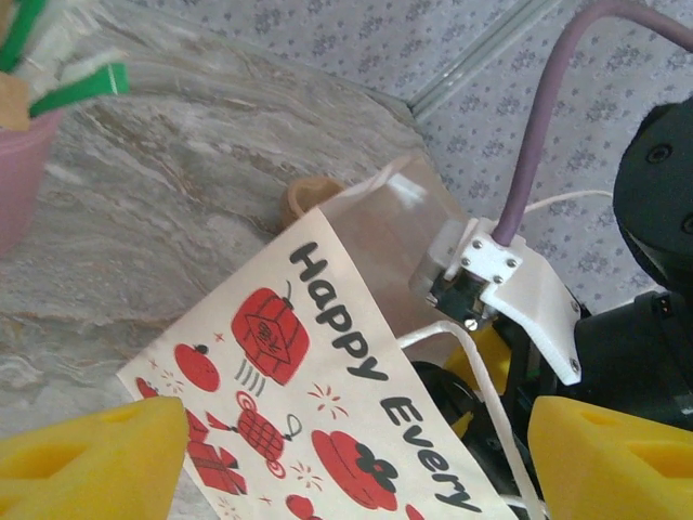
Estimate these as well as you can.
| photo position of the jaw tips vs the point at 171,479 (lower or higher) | higher |
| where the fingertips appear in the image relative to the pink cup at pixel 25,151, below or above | below |
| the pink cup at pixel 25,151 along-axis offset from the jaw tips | 17 cm |
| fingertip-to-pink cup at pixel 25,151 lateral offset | 19 cm to the left |
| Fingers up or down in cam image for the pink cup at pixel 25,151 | up |
